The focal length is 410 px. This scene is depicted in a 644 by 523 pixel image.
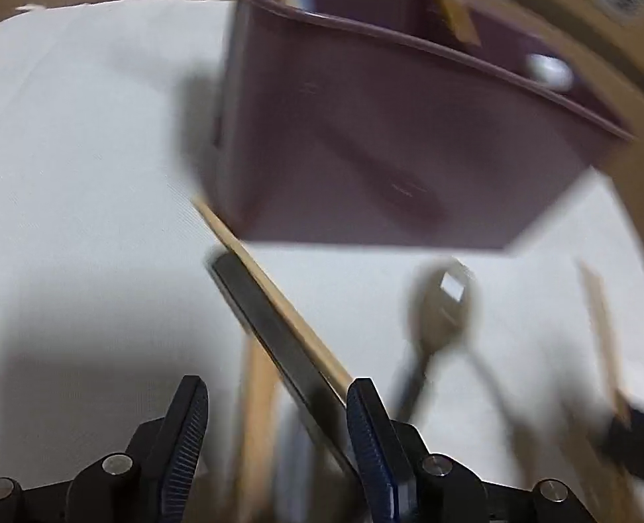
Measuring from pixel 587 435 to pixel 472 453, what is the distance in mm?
94

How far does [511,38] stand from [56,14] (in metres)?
0.319

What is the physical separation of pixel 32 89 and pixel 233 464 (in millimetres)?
231

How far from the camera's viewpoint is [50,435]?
107mm

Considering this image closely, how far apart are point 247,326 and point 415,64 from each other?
0.111 m

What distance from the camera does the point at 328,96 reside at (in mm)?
114

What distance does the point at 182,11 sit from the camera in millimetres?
254

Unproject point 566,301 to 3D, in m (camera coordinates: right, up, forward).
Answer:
(0.160, -0.024, 0.230)

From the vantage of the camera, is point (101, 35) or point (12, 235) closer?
point (12, 235)

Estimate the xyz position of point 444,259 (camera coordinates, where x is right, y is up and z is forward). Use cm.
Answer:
(6.5, 0.2, 20.9)

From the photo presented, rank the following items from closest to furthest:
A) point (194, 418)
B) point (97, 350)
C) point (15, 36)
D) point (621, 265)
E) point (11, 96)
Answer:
1. point (194, 418)
2. point (97, 350)
3. point (11, 96)
4. point (15, 36)
5. point (621, 265)

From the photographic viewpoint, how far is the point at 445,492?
0.069 meters

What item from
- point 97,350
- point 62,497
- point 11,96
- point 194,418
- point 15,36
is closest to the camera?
point 62,497

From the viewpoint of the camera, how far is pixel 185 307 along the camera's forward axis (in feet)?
0.492

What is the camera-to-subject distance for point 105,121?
0.606 feet

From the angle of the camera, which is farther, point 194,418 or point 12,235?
point 12,235

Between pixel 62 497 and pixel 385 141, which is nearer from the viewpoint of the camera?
pixel 62 497

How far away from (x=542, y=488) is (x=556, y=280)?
20.3 centimetres

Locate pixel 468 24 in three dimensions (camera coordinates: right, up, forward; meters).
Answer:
(0.077, 0.119, 0.172)

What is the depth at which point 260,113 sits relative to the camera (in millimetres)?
120

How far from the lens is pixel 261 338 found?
5.93 inches

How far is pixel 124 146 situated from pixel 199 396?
133mm

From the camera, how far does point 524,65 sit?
0.192 metres
